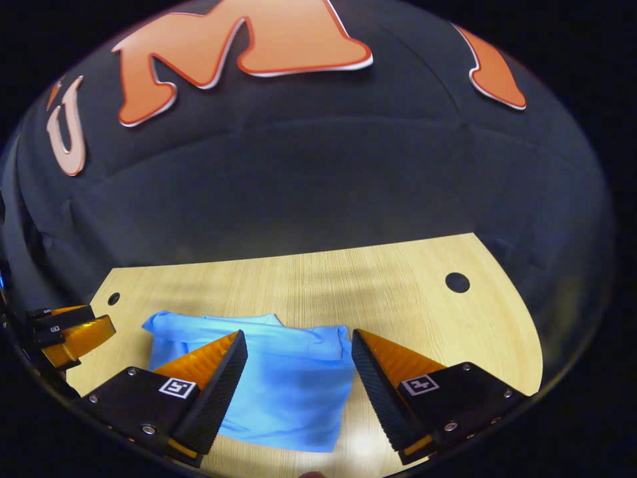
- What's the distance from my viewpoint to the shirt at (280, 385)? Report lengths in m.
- That's 0.232 meters.
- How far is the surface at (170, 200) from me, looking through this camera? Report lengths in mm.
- About 316 millimeters from the camera.
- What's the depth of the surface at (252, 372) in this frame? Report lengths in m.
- It's 0.250 meters away.
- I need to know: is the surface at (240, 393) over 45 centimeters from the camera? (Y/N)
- N
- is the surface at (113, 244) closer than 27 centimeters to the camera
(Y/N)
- N
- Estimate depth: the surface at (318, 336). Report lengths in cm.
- Maybe 30.3 centimeters.
